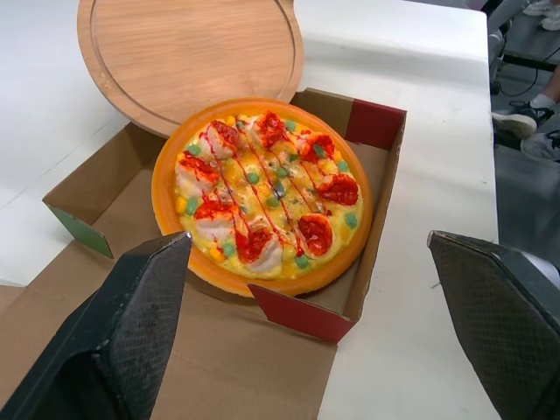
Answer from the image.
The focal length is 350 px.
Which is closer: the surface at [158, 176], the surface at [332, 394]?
Closer: the surface at [332, 394]
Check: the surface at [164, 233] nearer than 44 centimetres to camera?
Yes.
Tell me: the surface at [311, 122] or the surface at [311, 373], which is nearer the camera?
That would be the surface at [311, 373].
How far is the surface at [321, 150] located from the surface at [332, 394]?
Roughly 17.1 centimetres.
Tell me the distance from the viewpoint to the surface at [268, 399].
Its depth is about 19.2 centimetres.
